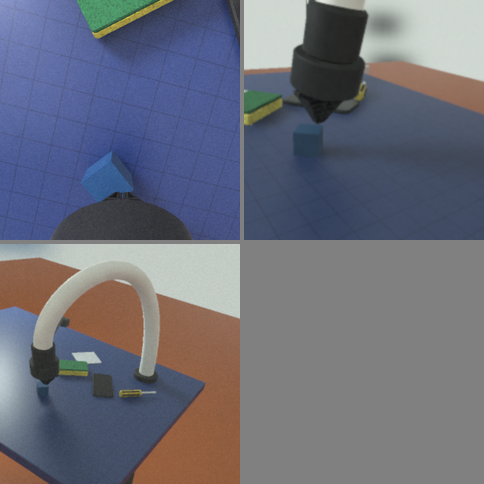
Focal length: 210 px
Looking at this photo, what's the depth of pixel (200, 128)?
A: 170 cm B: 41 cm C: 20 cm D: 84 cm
C

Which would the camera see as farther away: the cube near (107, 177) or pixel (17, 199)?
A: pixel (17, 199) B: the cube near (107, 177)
A

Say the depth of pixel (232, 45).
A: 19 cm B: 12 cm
A

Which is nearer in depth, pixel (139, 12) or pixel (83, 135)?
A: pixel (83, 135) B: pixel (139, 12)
B

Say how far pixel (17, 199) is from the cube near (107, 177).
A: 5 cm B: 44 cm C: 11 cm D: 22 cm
C

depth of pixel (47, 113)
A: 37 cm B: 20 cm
B

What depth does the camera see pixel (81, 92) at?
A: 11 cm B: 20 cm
B

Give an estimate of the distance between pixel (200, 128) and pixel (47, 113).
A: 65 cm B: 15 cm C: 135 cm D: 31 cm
B

